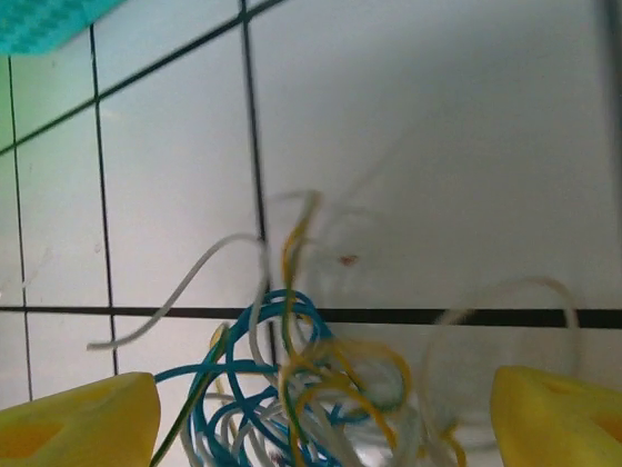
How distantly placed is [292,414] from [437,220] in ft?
0.214

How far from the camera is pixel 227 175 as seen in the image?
0.507ft

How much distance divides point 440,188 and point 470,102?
2.1 cm

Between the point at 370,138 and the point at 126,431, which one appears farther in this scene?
the point at 370,138

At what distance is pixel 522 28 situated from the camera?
0.316 ft

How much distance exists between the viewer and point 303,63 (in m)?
0.133

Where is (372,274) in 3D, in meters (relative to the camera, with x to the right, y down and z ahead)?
(0.017, 0.011, 0.121)

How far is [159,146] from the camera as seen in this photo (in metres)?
0.179

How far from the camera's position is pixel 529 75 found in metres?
0.096

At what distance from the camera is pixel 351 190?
124 mm

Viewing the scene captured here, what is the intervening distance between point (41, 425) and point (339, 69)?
109 mm

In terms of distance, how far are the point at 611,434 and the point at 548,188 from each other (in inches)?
1.92

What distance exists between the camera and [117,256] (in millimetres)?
200

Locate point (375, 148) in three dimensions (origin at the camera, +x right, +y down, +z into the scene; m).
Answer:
(0.018, -0.023, 0.119)

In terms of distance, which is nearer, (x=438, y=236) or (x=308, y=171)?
(x=438, y=236)

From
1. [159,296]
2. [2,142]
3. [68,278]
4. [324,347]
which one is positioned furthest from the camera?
[2,142]

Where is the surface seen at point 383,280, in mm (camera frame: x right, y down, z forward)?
(20, 13, 119)

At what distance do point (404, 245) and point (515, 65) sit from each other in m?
0.049

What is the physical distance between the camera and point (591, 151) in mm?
89

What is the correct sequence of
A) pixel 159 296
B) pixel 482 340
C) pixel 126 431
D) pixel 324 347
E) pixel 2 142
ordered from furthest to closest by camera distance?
pixel 2 142 → pixel 159 296 → pixel 324 347 → pixel 482 340 → pixel 126 431

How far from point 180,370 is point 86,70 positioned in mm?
152

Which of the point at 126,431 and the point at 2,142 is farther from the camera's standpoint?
the point at 2,142

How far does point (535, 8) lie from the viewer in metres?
0.095
